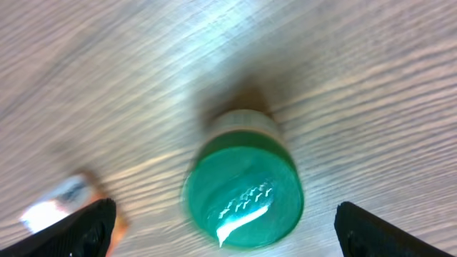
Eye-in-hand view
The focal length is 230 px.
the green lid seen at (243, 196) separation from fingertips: 2.5 cm
